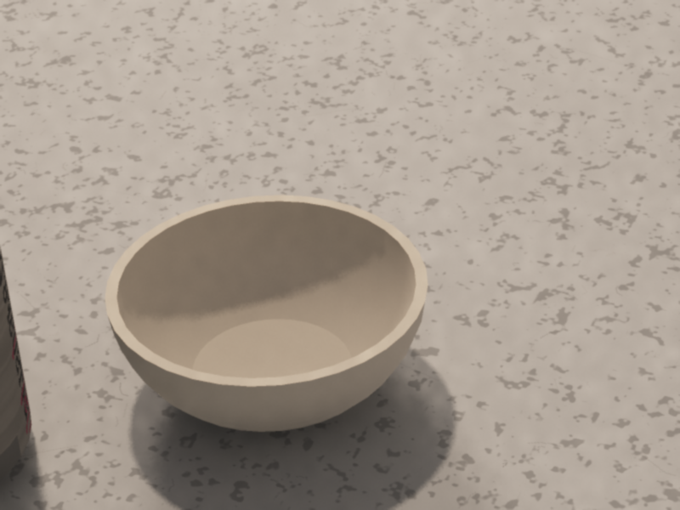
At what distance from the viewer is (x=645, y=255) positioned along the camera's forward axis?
489mm

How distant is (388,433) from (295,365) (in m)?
0.034

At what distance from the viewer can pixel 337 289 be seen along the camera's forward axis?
1.511 ft

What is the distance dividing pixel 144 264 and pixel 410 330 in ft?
0.256

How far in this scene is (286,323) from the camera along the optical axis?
1.512 ft

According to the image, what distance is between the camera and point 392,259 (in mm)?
447

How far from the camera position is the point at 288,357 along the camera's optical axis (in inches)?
17.67

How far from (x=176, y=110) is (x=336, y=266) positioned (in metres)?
0.128

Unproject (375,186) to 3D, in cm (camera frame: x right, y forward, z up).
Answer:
(1.1, 52.3, 2.1)

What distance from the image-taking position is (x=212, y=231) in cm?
46.1

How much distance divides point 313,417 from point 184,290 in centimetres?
6.6

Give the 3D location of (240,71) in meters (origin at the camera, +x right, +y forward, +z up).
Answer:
(-0.035, 0.586, 0.064)

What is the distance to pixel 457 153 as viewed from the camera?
53.8 cm

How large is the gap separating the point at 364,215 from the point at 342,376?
66mm

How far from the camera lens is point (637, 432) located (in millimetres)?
426

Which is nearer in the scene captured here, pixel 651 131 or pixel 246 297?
pixel 246 297

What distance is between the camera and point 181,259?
0.457 m

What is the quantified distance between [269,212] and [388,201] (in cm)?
6.4

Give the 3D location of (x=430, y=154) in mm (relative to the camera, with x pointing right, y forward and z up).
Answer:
(29, 538, 32)

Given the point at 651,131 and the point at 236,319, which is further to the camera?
the point at 651,131
